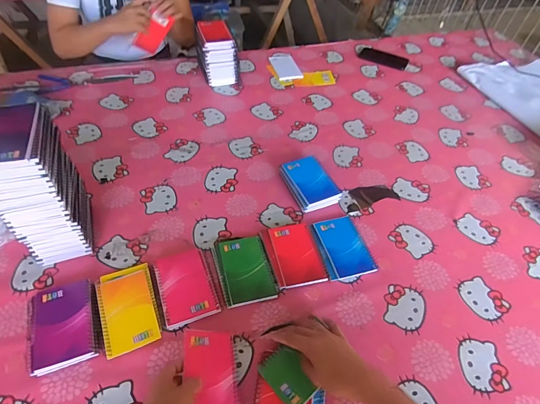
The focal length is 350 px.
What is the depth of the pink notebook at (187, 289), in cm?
60.5
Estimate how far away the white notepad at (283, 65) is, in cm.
113.3
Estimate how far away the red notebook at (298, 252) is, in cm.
66.2
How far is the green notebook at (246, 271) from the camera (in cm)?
63.8
